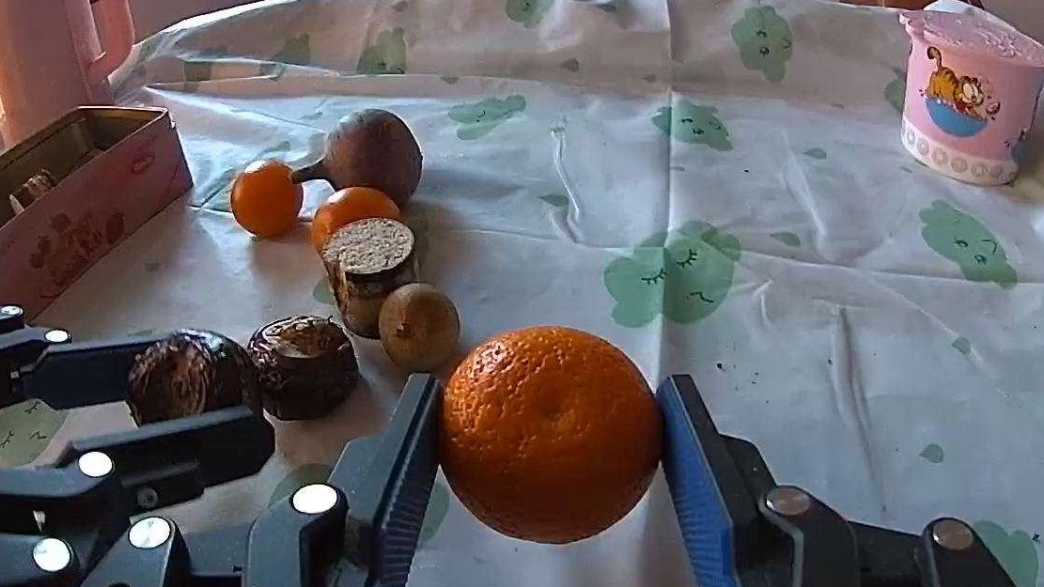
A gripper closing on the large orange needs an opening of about 0.04 m.
